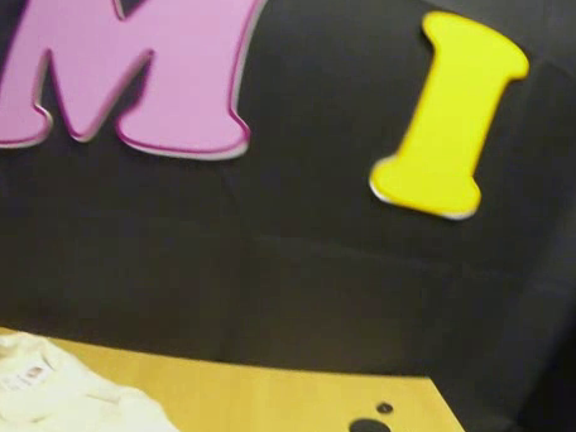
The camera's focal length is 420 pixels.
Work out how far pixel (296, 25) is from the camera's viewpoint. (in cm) 45.9 centimeters.
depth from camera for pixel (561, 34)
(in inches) 19.0 inches.
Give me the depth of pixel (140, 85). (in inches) 18.2 inches.
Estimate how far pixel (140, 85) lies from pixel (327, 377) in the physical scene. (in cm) 53.9 centimeters.
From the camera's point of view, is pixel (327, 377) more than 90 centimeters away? Nope.
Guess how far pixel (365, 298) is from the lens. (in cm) 57.8 centimeters.
